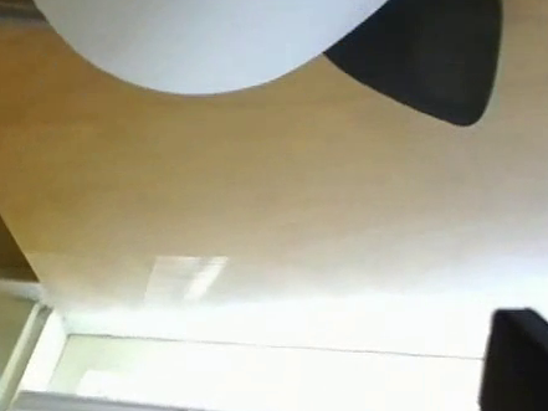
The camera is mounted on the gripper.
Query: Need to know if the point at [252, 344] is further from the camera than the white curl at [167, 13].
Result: yep
